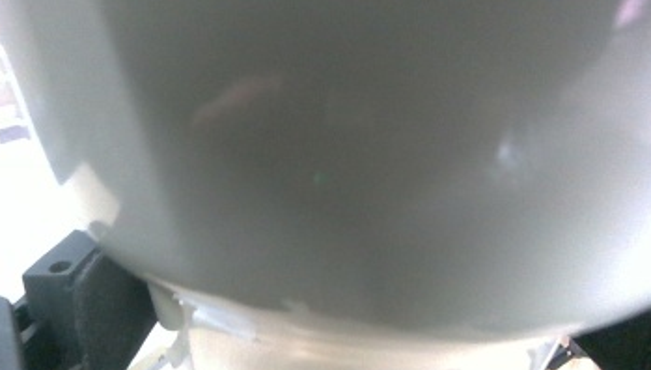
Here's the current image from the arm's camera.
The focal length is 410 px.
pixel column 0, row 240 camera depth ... 38.4 centimetres.
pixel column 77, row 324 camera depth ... 6.5 centimetres.
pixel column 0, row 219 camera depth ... 40.5 centimetres.
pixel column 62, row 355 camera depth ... 6.8 centimetres.
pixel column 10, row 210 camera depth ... 41.7 centimetres.
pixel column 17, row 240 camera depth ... 38.7 centimetres.
